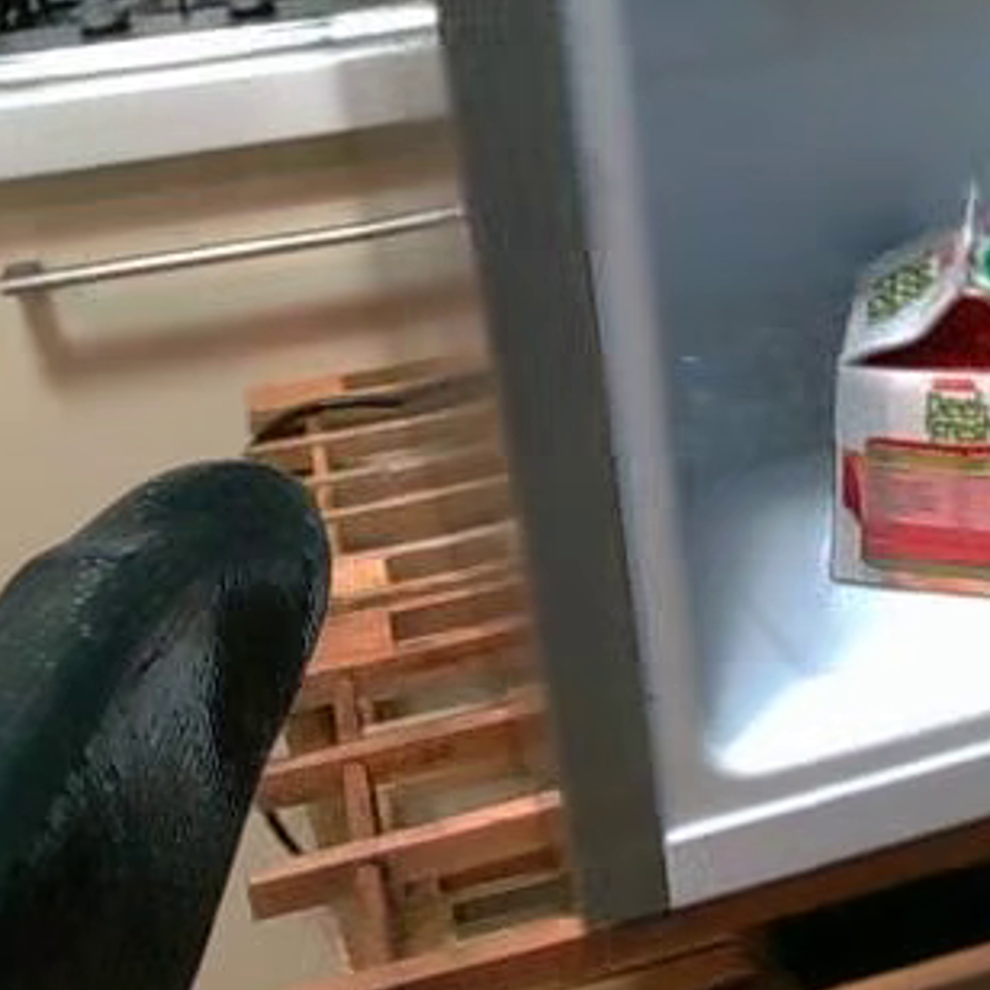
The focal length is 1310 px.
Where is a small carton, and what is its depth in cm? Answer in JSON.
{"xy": [956, 422], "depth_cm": 35.8}
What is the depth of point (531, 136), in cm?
25.1
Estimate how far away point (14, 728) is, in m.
0.063
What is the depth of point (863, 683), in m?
0.350
